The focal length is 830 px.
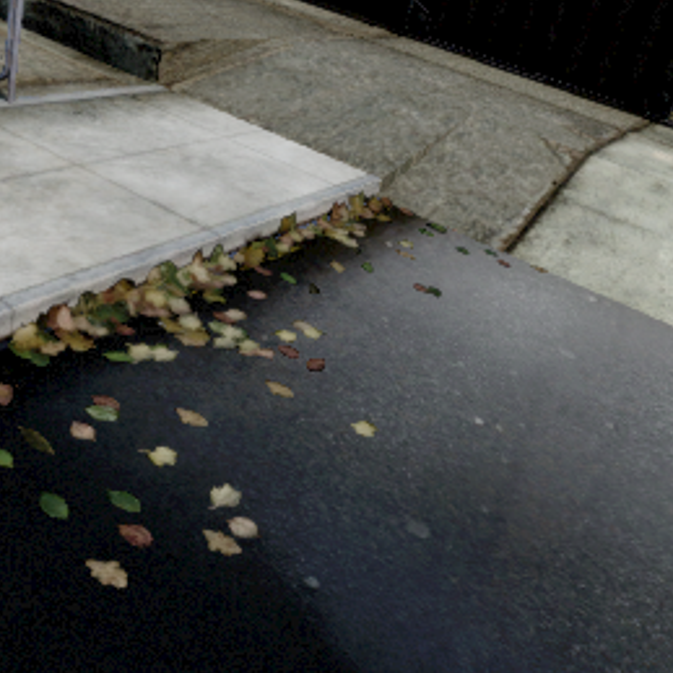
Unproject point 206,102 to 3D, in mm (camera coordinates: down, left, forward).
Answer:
(-2634, 1439, 9092)

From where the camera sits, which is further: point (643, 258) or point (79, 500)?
point (643, 258)

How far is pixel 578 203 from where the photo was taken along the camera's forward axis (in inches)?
336

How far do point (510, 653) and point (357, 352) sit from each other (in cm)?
233

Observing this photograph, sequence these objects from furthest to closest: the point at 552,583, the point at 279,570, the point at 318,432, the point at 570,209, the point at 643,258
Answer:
1. the point at 570,209
2. the point at 643,258
3. the point at 318,432
4. the point at 552,583
5. the point at 279,570

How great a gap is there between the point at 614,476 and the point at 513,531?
1.01 m

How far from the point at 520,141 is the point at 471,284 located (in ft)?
10.2

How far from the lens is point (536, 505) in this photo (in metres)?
4.60

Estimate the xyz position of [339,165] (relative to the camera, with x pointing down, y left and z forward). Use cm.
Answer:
(-177, -4, 831)

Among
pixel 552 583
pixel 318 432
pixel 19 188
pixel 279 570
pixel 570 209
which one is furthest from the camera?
pixel 570 209

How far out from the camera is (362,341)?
5.69m

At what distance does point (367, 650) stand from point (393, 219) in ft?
16.5

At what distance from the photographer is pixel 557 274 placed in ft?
25.2

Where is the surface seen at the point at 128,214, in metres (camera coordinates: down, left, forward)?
(-0.92, 1.52, 6.08)

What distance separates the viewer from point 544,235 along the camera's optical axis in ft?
26.6

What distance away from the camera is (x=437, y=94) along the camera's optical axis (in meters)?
10.1

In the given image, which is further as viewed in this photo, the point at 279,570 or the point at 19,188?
the point at 19,188

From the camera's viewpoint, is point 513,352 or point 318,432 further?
point 513,352

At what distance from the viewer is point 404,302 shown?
638cm

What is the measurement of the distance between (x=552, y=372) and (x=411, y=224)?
2.49 m

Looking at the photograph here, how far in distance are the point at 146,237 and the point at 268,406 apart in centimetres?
177

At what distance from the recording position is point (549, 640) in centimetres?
379

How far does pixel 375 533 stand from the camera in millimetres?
4105
